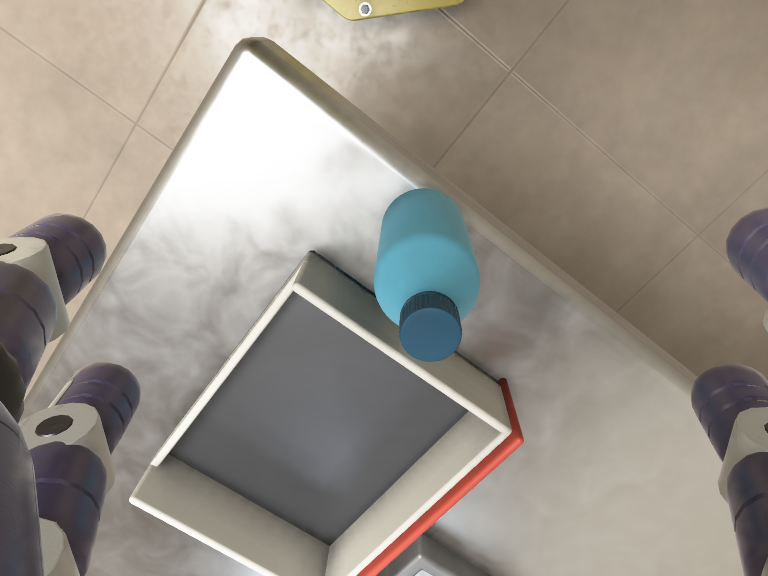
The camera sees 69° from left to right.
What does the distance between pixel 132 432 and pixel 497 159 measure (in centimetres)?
98.6

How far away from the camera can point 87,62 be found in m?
1.240

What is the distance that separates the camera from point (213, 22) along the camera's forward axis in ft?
3.927

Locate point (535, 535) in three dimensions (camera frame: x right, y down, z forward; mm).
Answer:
(165, 270, 614)

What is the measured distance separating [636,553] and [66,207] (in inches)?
54.77

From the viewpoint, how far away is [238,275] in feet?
1.647

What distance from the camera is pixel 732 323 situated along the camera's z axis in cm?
143.3

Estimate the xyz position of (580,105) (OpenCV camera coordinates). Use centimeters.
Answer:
(43.2, -40.1, 123.5)

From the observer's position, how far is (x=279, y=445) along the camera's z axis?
1.863 ft

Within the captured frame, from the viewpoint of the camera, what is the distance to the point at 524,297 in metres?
0.499

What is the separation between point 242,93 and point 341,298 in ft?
0.583

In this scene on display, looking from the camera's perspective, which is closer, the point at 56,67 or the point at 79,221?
the point at 79,221

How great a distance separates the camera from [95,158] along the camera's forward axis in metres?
1.327

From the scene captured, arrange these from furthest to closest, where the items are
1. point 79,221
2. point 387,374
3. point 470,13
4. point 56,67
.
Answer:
1. point 56,67
2. point 470,13
3. point 387,374
4. point 79,221

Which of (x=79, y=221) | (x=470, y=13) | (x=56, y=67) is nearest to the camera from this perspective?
(x=79, y=221)

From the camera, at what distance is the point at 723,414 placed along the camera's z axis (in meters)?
0.185

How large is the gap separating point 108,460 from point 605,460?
50.9 cm

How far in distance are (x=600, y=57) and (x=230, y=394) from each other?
3.507 ft

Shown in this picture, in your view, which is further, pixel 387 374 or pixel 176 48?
pixel 176 48

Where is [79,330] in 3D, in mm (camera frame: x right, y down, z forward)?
(-288, 40, 532)

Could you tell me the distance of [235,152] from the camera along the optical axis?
458 millimetres

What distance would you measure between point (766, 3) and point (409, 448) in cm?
120.1

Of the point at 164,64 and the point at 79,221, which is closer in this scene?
the point at 79,221
